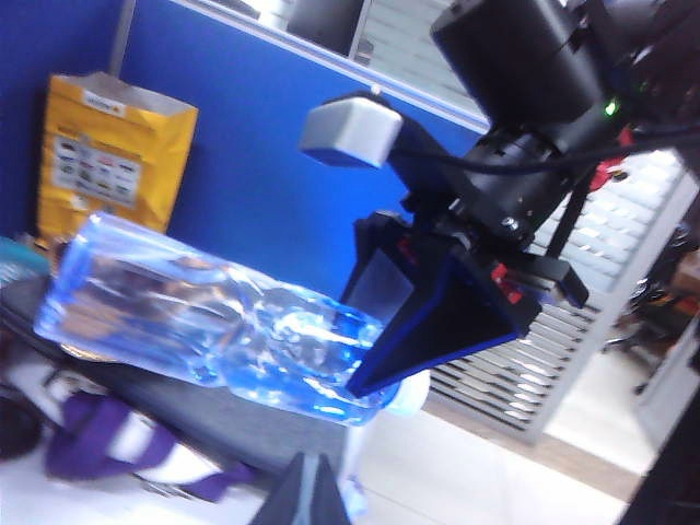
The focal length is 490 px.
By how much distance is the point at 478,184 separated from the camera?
244mm

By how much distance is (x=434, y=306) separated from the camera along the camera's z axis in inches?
9.26

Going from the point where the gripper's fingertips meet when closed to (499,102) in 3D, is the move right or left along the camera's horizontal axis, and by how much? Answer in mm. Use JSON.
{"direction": "right", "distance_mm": 83}

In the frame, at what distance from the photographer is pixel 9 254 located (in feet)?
2.020

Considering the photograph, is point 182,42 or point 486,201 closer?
point 486,201

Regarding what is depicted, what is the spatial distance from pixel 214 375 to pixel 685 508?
41.8 cm

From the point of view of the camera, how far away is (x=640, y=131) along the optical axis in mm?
270

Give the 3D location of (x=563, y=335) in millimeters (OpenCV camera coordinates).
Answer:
(660, 231, 1609)

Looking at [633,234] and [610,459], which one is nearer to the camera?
[633,234]

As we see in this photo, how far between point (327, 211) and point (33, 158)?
0.442m

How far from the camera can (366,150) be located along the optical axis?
0.754ft

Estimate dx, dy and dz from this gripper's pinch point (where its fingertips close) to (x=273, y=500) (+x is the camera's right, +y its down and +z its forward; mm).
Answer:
(-5, 0, -14)

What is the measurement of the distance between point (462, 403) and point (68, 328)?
1697 millimetres

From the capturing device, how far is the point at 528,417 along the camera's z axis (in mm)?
1738

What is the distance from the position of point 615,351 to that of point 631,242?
2.001 m

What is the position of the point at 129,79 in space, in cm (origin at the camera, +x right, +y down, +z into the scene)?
(-36.6, -29.4, 79.6)

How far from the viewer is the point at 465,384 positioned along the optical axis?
1739mm

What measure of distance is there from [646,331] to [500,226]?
10.288 ft

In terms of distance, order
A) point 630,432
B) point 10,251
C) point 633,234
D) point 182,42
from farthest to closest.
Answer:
point 630,432 → point 633,234 → point 182,42 → point 10,251

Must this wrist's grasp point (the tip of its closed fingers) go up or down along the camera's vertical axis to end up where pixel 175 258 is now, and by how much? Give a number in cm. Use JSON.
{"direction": "up", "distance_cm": 4.0}

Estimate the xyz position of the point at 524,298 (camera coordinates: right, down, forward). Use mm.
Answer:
(76, 16, 229)

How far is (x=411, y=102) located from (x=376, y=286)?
539 millimetres

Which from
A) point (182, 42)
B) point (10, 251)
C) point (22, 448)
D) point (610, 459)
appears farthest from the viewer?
point (610, 459)

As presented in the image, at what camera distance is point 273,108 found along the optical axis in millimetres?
784

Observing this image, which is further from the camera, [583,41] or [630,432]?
[630,432]

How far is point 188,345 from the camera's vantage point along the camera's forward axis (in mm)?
218

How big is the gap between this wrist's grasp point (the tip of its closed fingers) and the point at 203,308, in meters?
0.140
